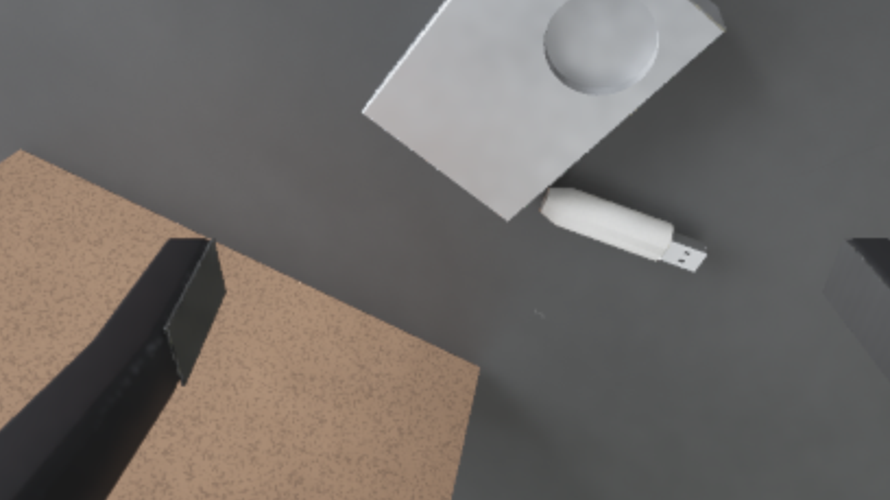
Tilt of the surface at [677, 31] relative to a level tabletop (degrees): 0
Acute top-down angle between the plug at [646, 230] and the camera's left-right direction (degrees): 16
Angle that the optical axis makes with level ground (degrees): 48
